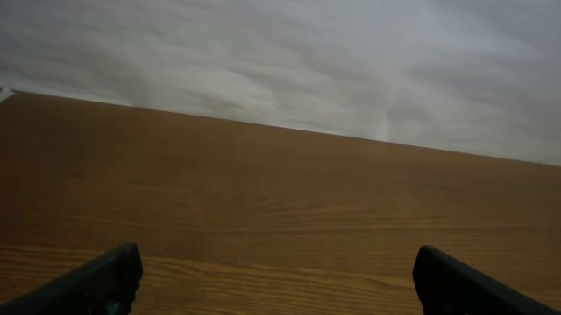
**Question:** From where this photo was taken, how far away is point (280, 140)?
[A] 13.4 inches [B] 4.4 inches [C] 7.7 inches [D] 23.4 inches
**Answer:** [D] 23.4 inches

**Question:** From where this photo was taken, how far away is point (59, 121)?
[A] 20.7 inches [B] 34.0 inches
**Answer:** [A] 20.7 inches

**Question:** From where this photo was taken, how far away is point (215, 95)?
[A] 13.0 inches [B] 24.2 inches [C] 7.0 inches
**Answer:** [B] 24.2 inches

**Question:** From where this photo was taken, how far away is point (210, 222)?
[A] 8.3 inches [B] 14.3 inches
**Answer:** [B] 14.3 inches

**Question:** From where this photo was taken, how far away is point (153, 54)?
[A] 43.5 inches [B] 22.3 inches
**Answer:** [B] 22.3 inches

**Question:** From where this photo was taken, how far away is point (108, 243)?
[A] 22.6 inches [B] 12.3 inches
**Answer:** [B] 12.3 inches

